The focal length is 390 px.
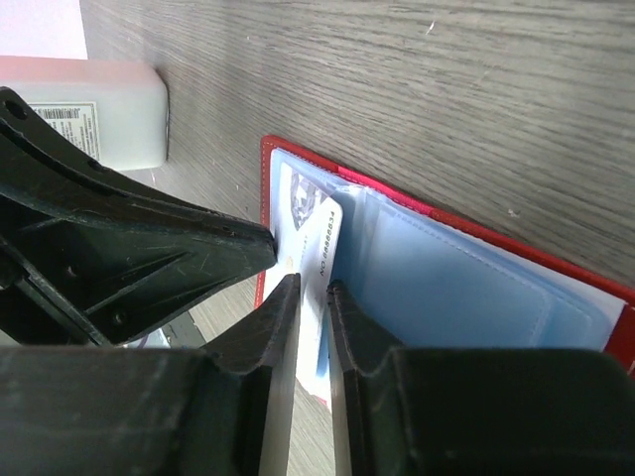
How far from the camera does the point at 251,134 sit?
19.5 cm

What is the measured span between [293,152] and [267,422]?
0.404 ft

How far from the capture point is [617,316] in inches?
3.13

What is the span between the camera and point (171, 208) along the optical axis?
0.16 m

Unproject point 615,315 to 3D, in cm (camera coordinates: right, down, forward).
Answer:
(6.2, 1.6, 8.0)

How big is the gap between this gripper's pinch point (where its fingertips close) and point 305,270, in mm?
13

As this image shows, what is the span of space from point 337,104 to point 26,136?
11.2cm

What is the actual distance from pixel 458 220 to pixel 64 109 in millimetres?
266

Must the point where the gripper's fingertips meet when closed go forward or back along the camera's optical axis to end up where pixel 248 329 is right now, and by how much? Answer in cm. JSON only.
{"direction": "back", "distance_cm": 5.8}

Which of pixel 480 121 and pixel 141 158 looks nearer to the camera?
pixel 480 121

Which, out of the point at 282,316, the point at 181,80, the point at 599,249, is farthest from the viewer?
the point at 181,80

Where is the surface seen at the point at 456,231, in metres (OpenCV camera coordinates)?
(0.038, -0.002, 0.107)

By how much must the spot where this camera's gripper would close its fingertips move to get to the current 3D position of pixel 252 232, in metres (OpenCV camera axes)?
(-0.027, -0.020, 0.024)

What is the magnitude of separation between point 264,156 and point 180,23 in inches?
5.06

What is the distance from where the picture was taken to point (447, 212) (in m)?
0.11

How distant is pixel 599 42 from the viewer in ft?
0.24

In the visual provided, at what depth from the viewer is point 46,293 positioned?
0.463 ft

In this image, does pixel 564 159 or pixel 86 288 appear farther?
pixel 86 288

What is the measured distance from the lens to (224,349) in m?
0.08

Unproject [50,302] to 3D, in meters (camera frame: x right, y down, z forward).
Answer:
(-0.100, 0.024, 0.143)

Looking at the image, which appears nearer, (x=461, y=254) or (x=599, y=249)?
(x=599, y=249)

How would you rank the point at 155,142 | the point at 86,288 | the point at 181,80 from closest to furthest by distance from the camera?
1. the point at 86,288
2. the point at 181,80
3. the point at 155,142

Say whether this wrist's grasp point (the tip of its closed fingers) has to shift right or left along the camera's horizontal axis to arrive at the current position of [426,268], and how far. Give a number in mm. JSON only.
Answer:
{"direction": "right", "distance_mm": 35}

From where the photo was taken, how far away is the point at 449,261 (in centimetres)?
11.0

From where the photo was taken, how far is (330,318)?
0.342 feet

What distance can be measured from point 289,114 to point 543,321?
0.12 metres

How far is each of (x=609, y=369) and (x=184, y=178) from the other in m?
0.30
